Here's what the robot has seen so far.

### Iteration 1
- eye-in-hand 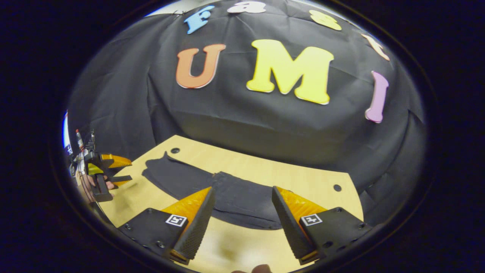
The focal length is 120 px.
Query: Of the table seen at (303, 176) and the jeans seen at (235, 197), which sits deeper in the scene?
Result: table
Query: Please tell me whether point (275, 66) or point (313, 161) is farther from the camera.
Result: point (313, 161)
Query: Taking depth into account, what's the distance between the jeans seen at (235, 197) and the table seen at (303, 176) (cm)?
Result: 35.3

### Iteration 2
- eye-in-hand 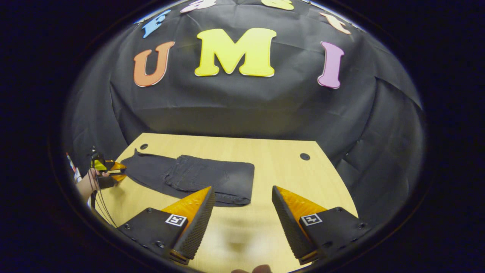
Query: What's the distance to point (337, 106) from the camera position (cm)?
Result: 54.4
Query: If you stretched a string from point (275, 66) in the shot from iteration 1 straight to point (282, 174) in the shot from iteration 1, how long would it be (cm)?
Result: 54.6
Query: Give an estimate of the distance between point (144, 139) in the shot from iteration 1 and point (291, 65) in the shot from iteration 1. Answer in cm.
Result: 100.0
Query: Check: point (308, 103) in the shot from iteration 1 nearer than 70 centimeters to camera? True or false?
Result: true
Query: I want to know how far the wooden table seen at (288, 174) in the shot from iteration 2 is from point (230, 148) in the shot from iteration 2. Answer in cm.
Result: 30.2
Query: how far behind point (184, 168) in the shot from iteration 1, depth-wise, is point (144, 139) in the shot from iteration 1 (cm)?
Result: 18.5
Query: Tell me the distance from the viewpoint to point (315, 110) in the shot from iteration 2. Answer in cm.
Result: 57.1
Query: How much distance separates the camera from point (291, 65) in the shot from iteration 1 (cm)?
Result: 38.8
